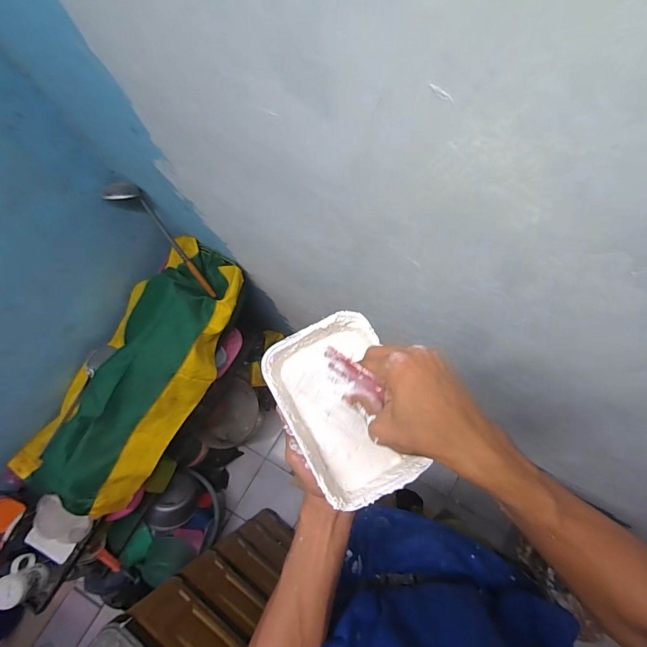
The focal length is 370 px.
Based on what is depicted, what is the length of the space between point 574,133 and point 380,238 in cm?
29.4

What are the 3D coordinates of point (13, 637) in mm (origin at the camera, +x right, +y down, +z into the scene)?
(-1286, 1327, 1557)

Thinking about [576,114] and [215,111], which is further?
[215,111]

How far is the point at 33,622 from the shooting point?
1.610 metres

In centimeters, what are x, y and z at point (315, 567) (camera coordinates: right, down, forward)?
(-0.5, 24.9, 35.5)

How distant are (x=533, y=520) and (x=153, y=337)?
0.994 m

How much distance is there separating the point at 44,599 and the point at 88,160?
119.1 centimetres

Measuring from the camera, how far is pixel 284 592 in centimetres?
35.1

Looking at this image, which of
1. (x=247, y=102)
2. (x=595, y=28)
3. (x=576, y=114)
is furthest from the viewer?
(x=247, y=102)

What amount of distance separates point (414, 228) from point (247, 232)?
17.62 inches

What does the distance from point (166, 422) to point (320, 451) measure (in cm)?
88.3

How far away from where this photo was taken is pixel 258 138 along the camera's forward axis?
51.3 cm

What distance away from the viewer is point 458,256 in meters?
0.459

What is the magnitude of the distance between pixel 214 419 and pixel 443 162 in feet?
5.109

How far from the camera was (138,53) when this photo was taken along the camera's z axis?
49.1cm

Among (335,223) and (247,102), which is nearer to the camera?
(247,102)

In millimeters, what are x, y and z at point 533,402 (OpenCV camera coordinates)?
(462, 173, 744)

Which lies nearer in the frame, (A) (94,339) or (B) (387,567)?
(B) (387,567)

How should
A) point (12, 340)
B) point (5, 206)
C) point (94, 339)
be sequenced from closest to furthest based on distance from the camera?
point (5, 206) → point (12, 340) → point (94, 339)

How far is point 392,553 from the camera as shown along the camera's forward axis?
0.482 m

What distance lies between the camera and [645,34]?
19.5 centimetres

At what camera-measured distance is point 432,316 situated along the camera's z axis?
25.70 inches

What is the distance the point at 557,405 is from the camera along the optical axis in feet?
2.339
